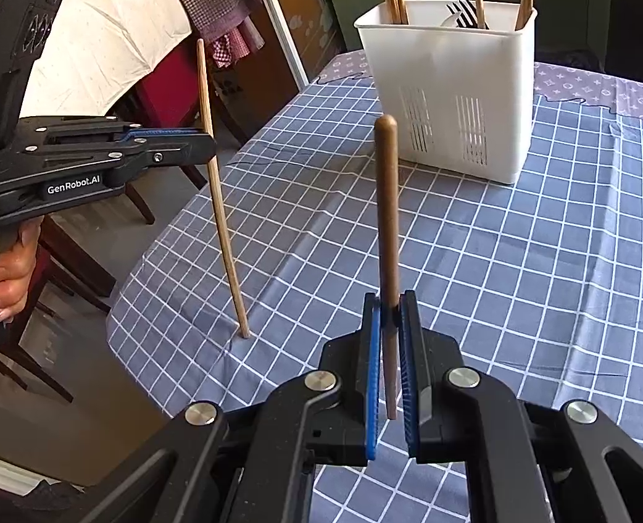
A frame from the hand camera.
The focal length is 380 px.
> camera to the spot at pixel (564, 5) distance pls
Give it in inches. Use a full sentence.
The scene depth at the spot at pixel (564, 5) is 47.6 inches.
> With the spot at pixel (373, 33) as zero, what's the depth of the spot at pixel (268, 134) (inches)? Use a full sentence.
The additional distance from the camera to the spot at pixel (268, 134), beyond the spot at pixel (373, 33), is 9.5 inches.
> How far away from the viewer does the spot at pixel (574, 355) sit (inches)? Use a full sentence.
The distance between the camera and the spot at pixel (574, 355) comes out to 8.6 inches.
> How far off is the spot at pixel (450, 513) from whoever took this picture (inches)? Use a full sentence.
The distance between the camera and the spot at pixel (450, 513) comes out to 7.7 inches.
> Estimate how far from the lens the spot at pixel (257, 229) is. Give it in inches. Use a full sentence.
The distance between the lens and the spot at pixel (257, 229) is 15.8 inches.
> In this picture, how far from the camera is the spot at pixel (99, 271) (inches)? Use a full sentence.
The spot at pixel (99, 271) has a depth from the camera of 59.9 inches.
